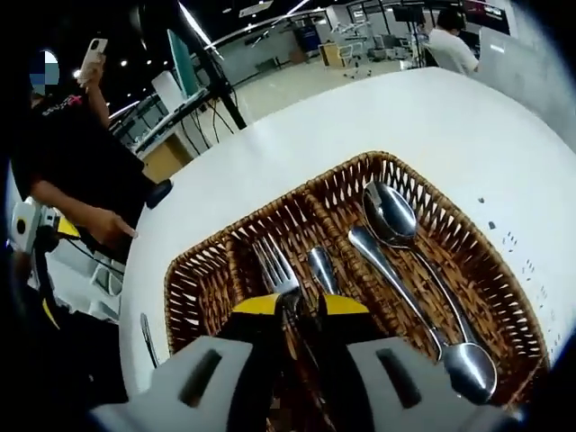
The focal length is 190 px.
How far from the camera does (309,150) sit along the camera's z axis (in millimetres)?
262

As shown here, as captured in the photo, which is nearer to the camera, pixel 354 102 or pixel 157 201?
pixel 157 201

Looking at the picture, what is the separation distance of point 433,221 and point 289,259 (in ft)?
0.428

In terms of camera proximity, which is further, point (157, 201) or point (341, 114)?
point (341, 114)

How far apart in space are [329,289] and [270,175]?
16.2 centimetres

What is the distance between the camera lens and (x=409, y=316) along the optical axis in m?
0.106

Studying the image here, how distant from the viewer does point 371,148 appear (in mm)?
243

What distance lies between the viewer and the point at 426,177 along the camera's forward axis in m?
0.193

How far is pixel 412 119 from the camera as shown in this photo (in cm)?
28.9

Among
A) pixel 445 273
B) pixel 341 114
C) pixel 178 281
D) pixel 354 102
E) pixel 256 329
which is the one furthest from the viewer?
pixel 354 102

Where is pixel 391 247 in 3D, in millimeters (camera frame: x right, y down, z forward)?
(77, 30, 140)

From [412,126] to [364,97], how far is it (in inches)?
6.45

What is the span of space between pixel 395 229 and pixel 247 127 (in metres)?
0.339

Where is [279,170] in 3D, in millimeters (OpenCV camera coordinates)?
(-24, -53, 243)

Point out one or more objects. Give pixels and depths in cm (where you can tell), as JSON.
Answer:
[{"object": "brown wicker basket", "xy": [450, 225], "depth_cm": 11.7}, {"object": "fork", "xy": [273, 263], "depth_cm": 15.3}, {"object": "knife", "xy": [147, 337]}, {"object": "steel handle", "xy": [320, 268], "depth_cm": 14.0}]

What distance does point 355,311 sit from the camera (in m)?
0.085

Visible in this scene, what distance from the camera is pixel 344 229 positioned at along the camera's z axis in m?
0.163

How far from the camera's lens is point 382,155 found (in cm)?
15.7
